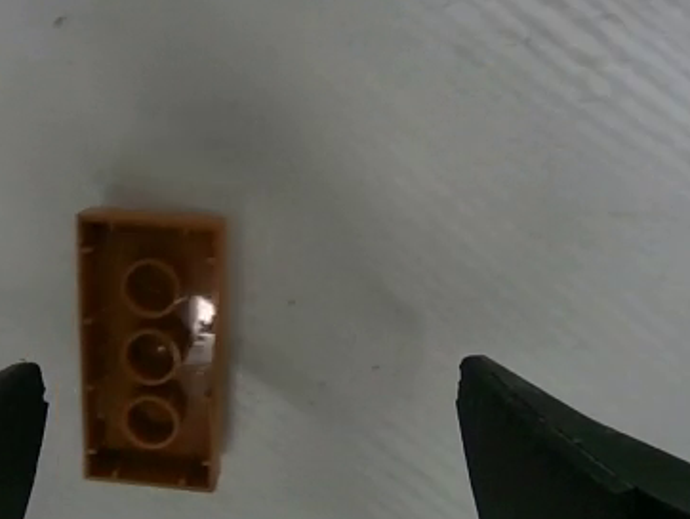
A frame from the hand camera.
the point at (115, 86) depth from viewpoint: 0.16 meters
camera depth of the point at (532, 445): 0.11 meters
the point at (279, 397) depth (from camera): 0.18 meters
estimated 3D distance, the point at (521, 254) to the point at (532, 445): 0.07 meters
the point at (98, 441) depth: 0.17 meters
sensor-to-point at (540, 294) distance: 0.17 meters
